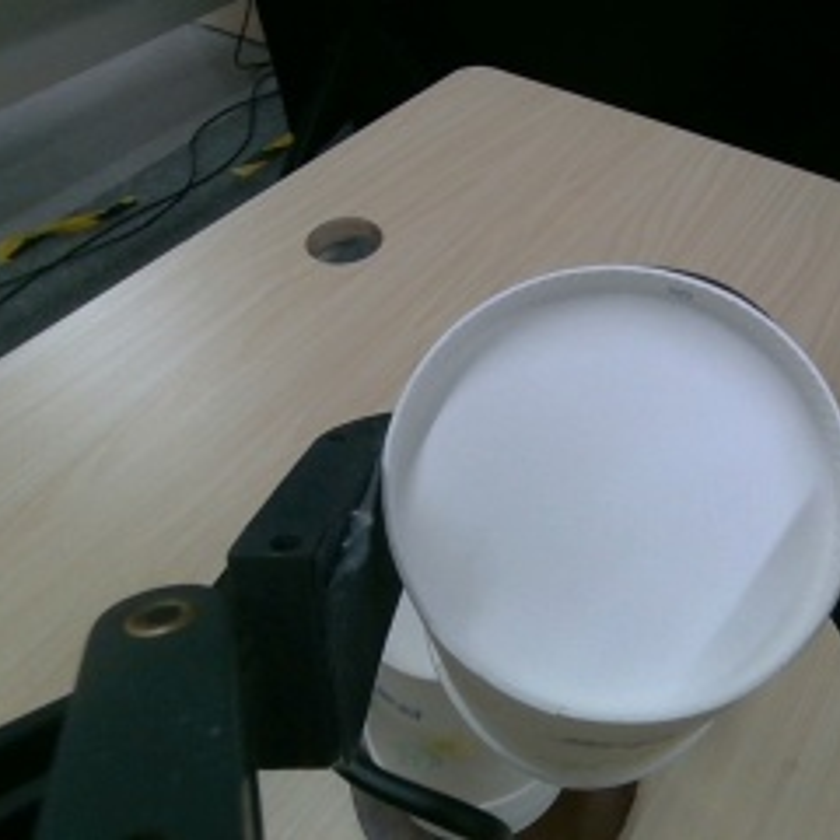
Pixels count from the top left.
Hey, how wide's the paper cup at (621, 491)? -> 5.3 centimeters
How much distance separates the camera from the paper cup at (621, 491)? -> 8.7 centimeters
